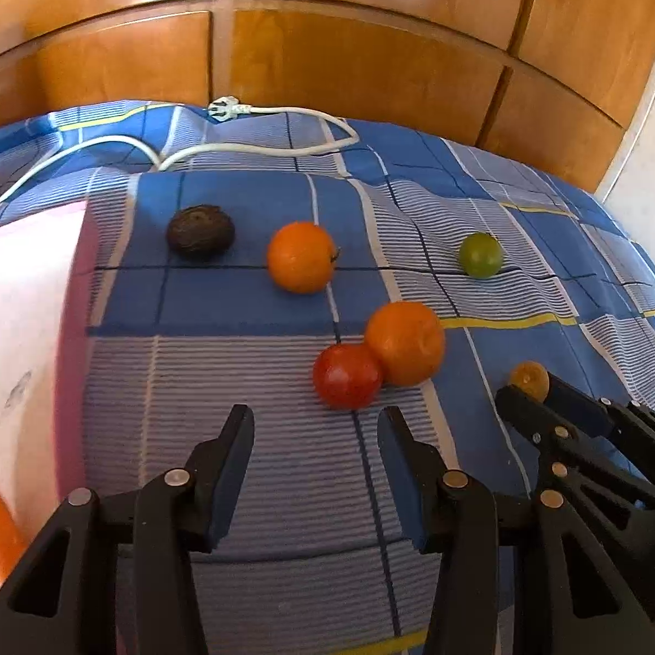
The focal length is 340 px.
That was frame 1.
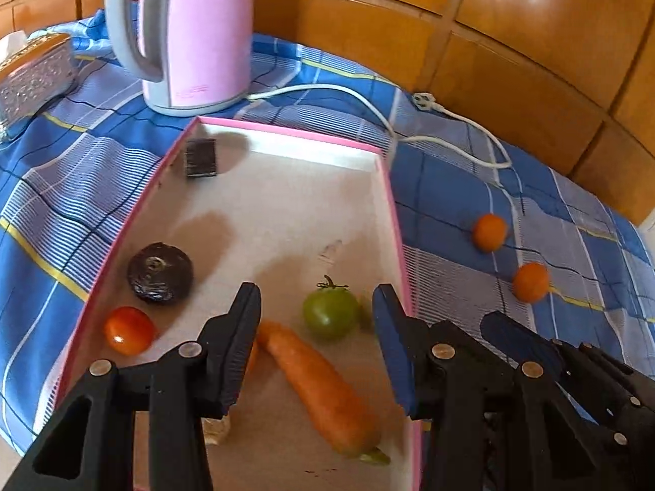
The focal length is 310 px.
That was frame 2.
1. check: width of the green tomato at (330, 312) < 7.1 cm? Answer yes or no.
Yes.
